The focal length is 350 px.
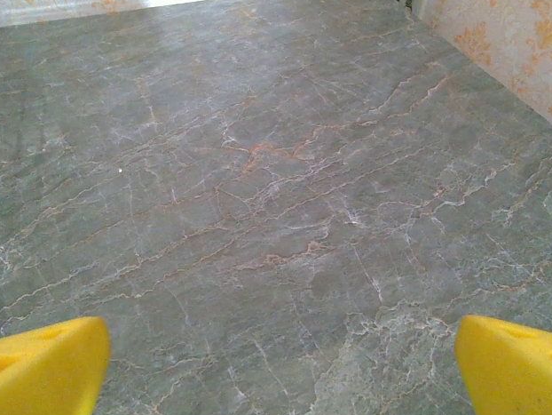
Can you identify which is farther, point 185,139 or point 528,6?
point 528,6

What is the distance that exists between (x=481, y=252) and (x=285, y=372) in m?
0.12

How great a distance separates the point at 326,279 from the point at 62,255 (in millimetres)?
138

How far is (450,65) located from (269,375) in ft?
0.94

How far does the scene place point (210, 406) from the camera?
0.454 feet

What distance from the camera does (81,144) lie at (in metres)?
0.24

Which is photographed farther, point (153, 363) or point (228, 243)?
point (228, 243)

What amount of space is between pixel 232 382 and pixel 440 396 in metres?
0.08

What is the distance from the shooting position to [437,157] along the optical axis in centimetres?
22.2

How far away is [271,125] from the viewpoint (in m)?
0.24

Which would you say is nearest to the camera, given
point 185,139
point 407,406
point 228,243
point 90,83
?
point 407,406

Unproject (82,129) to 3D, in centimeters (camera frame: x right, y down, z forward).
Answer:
(-13.8, -5.6, 24.8)

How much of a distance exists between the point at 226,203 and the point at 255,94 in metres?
0.11

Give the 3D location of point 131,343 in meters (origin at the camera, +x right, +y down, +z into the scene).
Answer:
(-0.064, 0.060, 0.154)

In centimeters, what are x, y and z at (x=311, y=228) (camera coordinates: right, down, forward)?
(1.9, 1.2, 19.0)

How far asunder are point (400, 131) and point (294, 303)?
5.75 inches

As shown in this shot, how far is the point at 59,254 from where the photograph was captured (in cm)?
18.4

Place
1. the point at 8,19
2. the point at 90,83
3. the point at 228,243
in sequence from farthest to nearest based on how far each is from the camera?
1. the point at 8,19
2. the point at 90,83
3. the point at 228,243

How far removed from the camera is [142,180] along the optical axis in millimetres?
215

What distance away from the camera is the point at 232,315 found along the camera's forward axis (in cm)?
16.1

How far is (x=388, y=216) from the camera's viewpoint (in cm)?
19.4

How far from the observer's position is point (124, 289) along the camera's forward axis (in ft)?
0.56

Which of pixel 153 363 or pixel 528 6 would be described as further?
pixel 528 6
